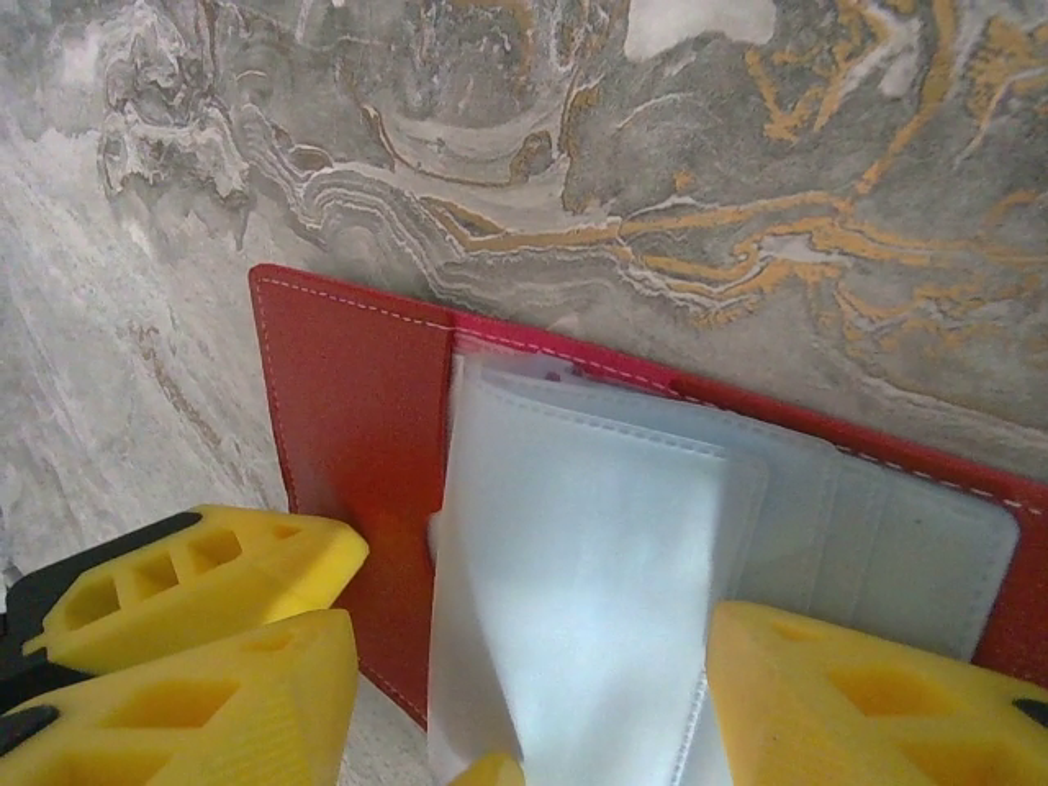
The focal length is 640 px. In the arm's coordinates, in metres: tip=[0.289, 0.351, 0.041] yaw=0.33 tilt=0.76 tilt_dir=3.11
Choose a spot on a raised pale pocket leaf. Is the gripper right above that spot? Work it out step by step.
Raised pale pocket leaf: pixel (582, 573)
Where the gripper would land: (583, 603)
Gap right in the picture ≈ 0.000 m
Gap up in the picture ≈ 0.005 m
Picture right, in the arm's axes = (cos(yaw), sin(yaw)) = (cos(0.33), sin(0.33)) = (0.946, 0.324)
Picture up, in the arm's axes = (-sin(yaw), cos(yaw)) = (-0.324, 0.946)
Move = gap right × picture right + gap up × picture up = 0.000 × (0.946, 0.324) + 0.005 × (-0.324, 0.946) = (-0.002, 0.005) m
Goal = tip + move = (0.289, 0.351) + (-0.002, 0.005) = (0.287, 0.356) m
Distance to move = √((-0.002)² + 0.005²) = 0.005 m
Lined up (within 0.02 m)? 0.005 < 0.02, so yes
